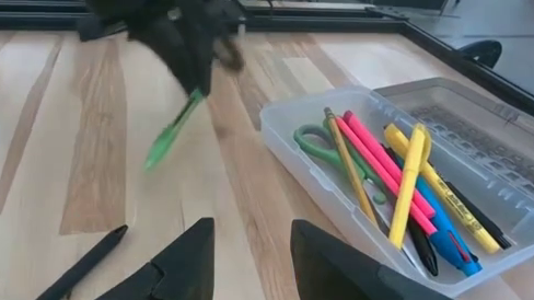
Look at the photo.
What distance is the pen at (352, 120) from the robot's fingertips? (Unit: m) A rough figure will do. 0.27m.
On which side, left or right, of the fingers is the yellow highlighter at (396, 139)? Right.
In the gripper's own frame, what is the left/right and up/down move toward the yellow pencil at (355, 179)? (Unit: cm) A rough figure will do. 10cm to the right / 5cm down.
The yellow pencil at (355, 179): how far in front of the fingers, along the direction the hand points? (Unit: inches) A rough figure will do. 7in.
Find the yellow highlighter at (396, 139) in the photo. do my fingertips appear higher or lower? Lower.
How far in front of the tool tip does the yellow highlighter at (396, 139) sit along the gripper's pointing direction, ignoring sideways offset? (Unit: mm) 218mm.
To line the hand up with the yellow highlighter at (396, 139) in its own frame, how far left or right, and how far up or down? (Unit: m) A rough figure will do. 0.15m to the right / 0.03m down.
